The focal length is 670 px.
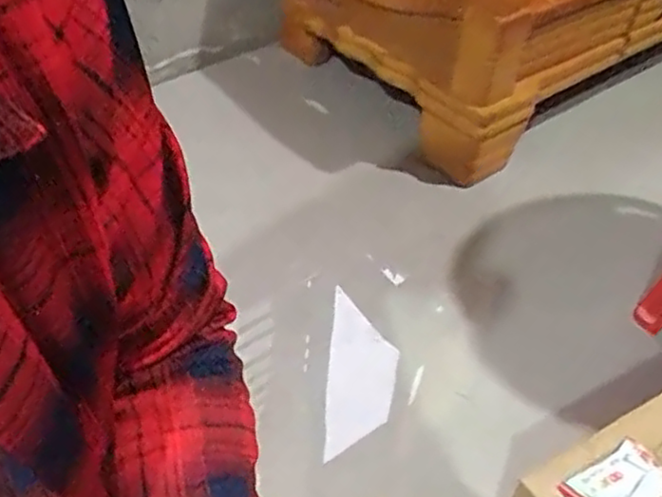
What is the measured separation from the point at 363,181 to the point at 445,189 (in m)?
0.183

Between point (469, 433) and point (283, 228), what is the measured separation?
23.97 inches

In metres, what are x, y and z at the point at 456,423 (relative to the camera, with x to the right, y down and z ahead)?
(0.206, 0.293, 1.146)

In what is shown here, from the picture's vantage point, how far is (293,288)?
1.507 m

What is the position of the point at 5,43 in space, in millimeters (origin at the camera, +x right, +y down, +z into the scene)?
(-84, -53, 167)

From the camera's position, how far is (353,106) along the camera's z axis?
1723 mm

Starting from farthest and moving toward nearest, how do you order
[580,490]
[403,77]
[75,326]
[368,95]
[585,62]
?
1. [585,62]
2. [368,95]
3. [403,77]
4. [580,490]
5. [75,326]

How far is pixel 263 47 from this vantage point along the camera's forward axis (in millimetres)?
1724

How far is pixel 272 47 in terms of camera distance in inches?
68.22

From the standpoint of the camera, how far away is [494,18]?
1271 mm

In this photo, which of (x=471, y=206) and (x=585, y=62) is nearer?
(x=471, y=206)

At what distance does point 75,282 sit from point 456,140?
4.291 ft

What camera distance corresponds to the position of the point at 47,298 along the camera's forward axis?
8.19 inches

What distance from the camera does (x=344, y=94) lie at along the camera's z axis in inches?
68.17

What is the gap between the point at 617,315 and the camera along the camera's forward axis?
1275 millimetres

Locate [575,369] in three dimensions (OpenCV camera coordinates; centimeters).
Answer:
(43.7, 22.0, 127.2)

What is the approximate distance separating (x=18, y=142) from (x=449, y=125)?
1.338 meters

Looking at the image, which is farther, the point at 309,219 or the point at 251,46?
the point at 251,46

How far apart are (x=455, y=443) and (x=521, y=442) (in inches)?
5.19

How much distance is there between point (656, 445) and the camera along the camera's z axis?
846 millimetres

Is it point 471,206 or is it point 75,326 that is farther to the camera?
point 471,206

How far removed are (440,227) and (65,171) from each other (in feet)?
4.129

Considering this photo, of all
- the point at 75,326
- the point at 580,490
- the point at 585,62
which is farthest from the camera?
the point at 585,62
